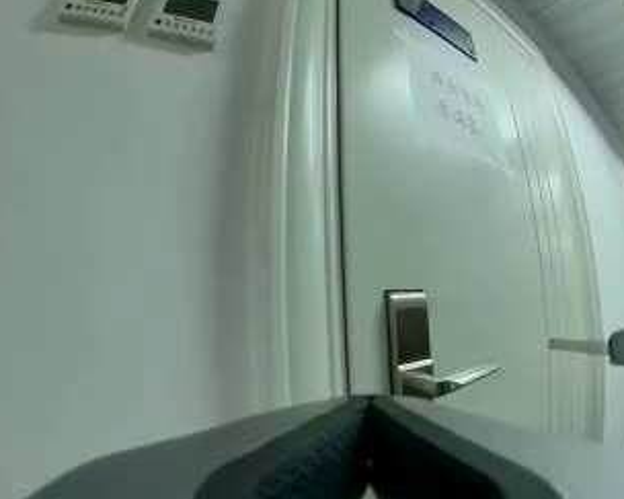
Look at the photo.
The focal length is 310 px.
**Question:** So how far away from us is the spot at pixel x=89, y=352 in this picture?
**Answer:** 24.6 cm

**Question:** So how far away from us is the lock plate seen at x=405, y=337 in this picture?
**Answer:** 37.7 cm

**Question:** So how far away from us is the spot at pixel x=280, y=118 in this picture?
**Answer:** 34.1 cm

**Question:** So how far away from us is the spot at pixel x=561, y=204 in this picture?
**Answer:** 72.7 cm

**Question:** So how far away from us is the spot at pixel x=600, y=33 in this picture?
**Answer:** 104.2 cm

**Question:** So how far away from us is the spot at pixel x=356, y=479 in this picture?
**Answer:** 9.3 cm

